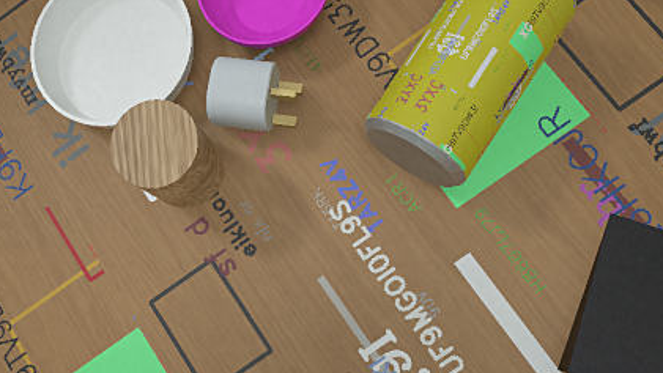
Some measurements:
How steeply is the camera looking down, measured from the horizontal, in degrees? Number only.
77
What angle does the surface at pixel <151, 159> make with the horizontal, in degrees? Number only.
0
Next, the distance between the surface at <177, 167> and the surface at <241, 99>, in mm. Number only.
63
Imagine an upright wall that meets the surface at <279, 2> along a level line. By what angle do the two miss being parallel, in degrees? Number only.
90
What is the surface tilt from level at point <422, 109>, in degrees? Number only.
10
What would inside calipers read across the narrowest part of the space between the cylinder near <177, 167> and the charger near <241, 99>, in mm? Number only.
8
